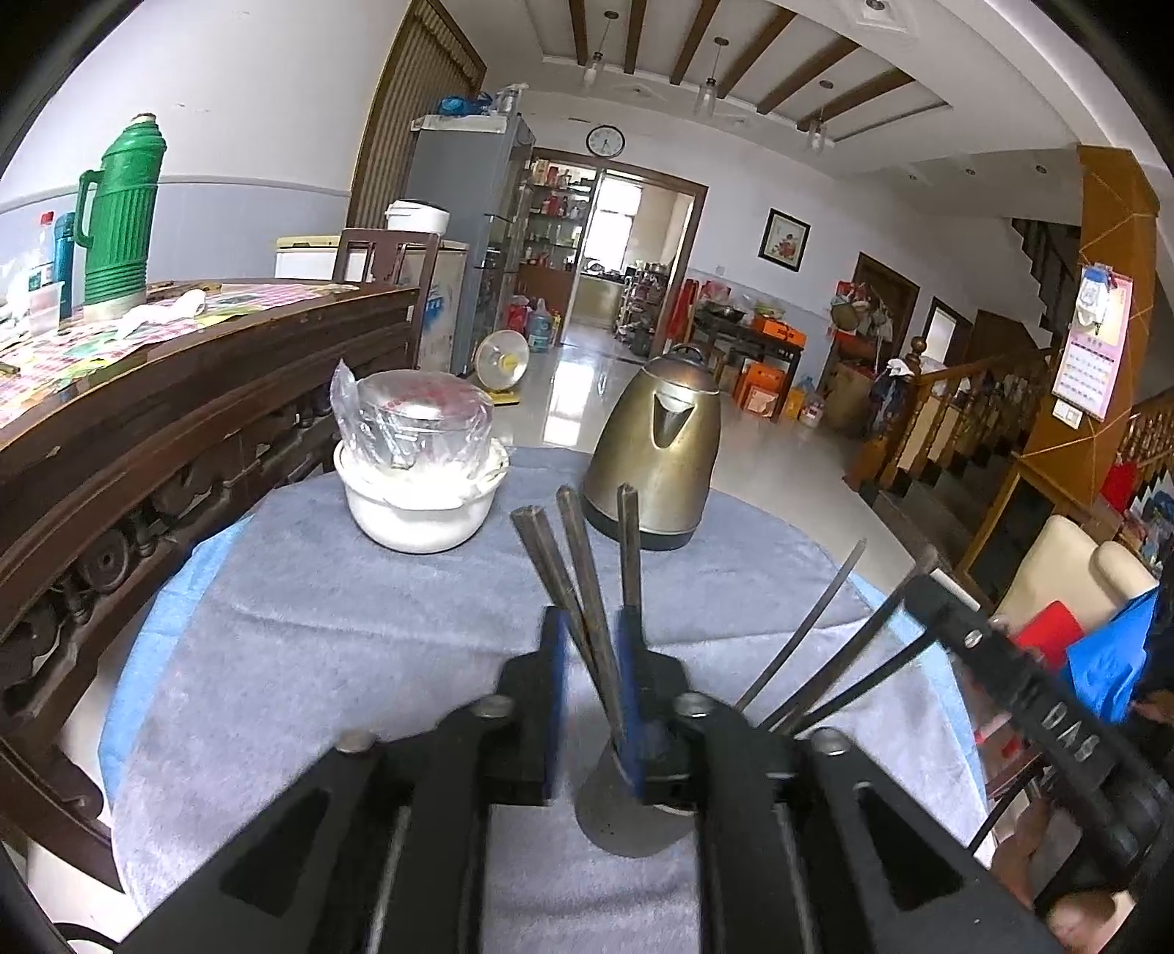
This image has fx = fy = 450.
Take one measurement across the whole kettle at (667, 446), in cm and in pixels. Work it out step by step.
Actual span ≈ 13.5 cm
Endpoints: (605, 427), (714, 461)
Span in pixels = √((714 − 605)² + (461 − 427)²) = 114 px
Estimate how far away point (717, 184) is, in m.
3.585
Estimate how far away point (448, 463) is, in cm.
39.1
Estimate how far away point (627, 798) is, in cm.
19.1
